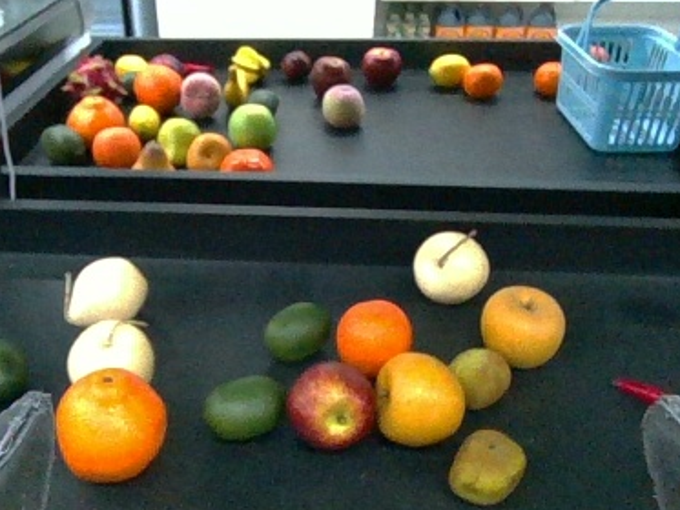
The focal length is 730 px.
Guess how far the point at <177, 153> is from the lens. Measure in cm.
115 centimetres
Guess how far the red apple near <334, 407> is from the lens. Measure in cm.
63 centimetres
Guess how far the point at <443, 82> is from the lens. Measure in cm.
149 centimetres
